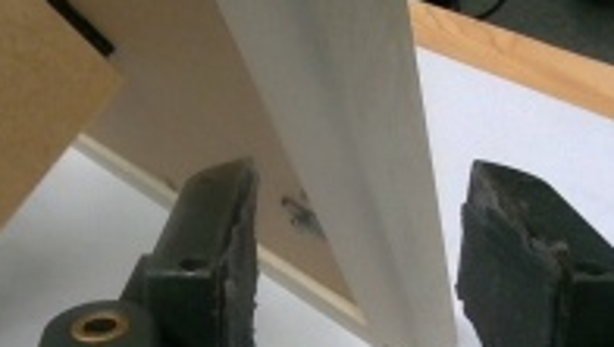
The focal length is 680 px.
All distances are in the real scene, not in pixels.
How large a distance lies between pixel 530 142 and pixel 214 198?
27.3 cm

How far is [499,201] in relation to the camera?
0.296ft

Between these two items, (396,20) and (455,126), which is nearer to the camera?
(396,20)

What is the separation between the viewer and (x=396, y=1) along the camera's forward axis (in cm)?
10.7

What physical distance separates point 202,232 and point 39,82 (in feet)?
0.39

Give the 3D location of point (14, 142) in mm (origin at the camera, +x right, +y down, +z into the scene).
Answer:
(-79, -8, 182)

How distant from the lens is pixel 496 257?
0.09 m

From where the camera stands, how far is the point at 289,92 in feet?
0.31

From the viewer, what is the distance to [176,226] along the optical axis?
3.20 inches

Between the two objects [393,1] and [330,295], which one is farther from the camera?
[330,295]

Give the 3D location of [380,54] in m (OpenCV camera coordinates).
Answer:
(0.012, -0.019, 0.110)

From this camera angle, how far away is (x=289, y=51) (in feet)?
0.28

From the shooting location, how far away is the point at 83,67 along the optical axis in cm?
17.8

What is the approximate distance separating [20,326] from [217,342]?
0.21 meters

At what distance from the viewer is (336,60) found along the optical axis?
0.324ft

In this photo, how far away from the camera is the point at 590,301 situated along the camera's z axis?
7.3 centimetres

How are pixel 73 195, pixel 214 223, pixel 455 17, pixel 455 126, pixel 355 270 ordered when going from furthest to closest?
pixel 455 17 → pixel 455 126 → pixel 73 195 → pixel 355 270 → pixel 214 223

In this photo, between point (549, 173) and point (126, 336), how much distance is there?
0.923ft

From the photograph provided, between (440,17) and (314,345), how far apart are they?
297mm

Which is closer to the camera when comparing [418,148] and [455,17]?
[418,148]

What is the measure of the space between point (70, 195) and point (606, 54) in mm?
1544

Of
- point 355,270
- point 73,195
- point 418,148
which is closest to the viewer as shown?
point 418,148

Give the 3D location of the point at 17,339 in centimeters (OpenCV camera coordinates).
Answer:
(-10.7, 6.1, 24.6)
